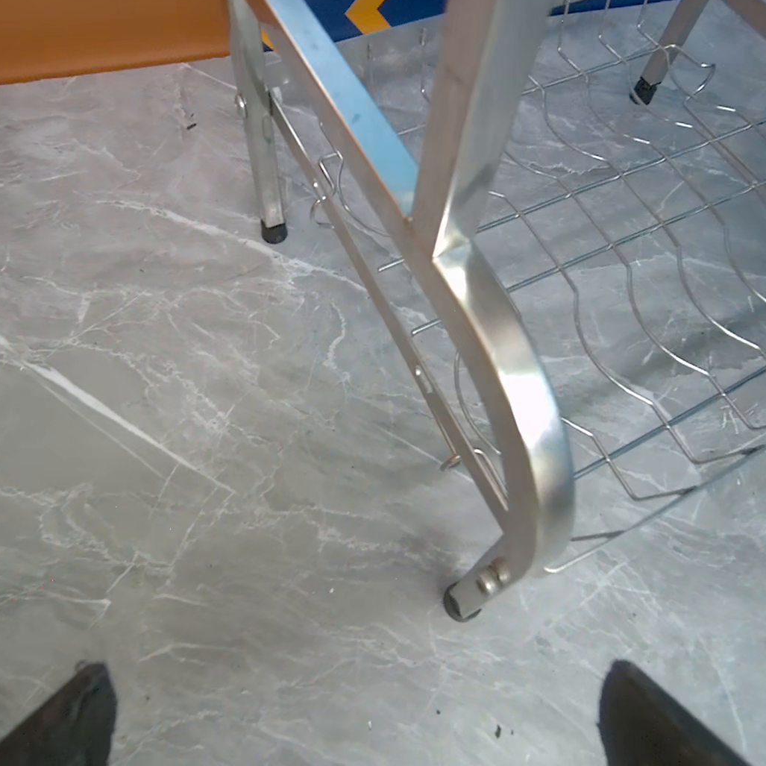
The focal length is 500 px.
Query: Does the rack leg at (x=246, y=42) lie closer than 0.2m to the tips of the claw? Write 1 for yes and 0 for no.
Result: 0
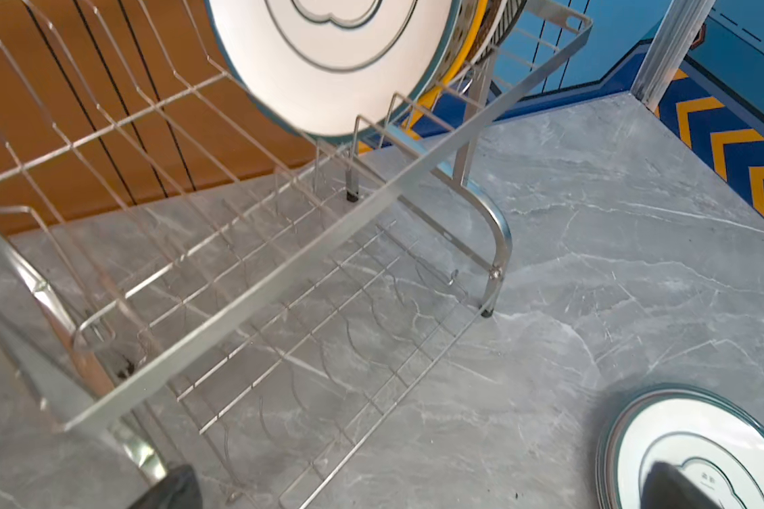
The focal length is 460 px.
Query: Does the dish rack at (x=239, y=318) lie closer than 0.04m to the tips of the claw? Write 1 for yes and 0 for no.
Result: 0
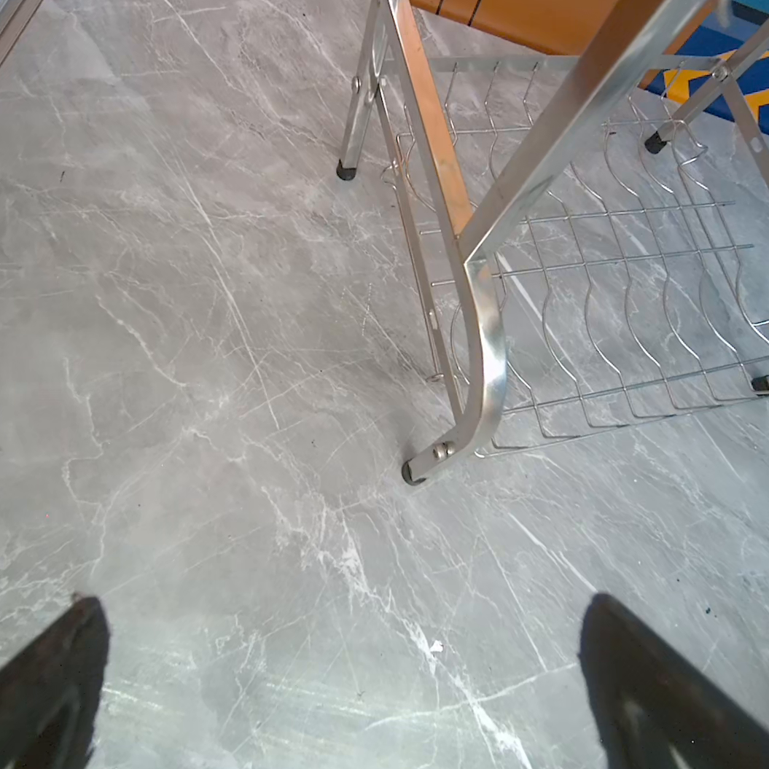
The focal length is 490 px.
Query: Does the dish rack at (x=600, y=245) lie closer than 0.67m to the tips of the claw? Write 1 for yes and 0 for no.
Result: 1
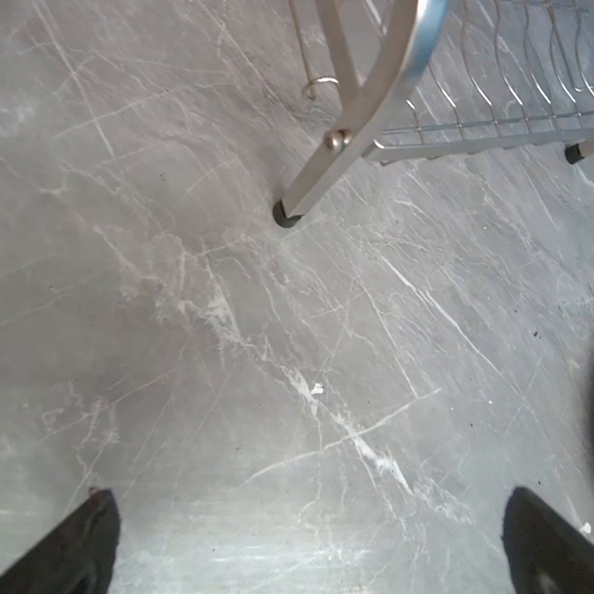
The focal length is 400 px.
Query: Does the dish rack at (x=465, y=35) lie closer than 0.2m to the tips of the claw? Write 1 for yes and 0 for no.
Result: 0
